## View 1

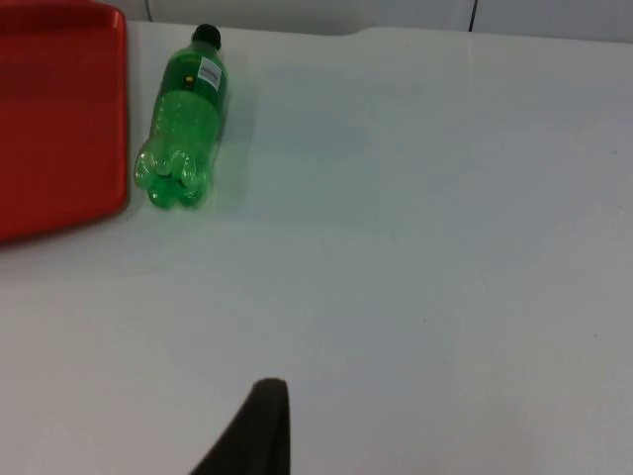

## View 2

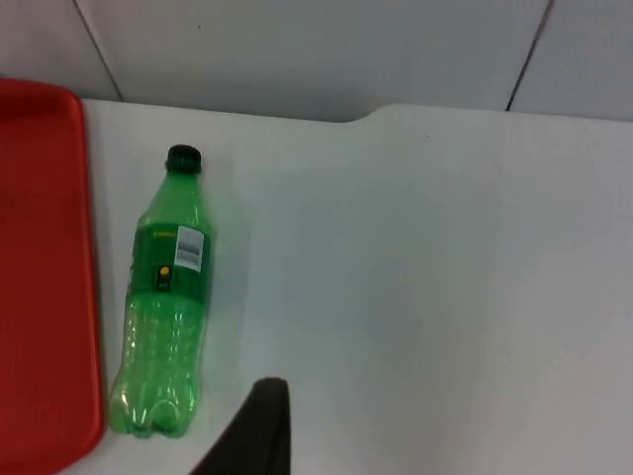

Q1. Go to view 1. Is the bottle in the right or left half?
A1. left

